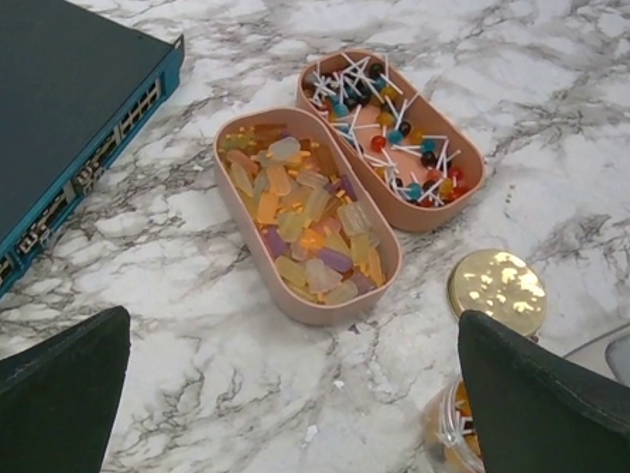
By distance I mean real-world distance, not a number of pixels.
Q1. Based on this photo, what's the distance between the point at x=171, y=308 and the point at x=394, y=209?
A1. 19.7 centimetres

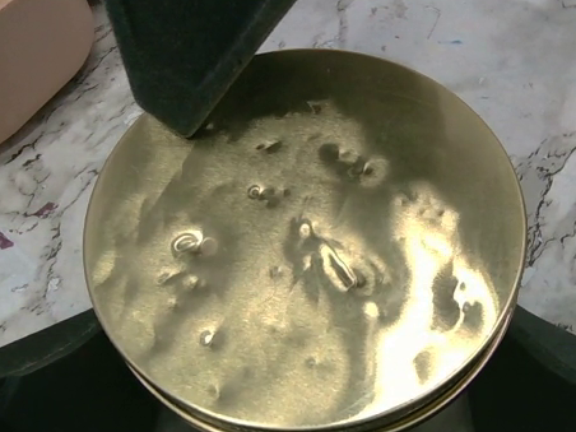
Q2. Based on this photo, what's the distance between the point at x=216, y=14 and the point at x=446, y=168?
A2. 4.9 centimetres

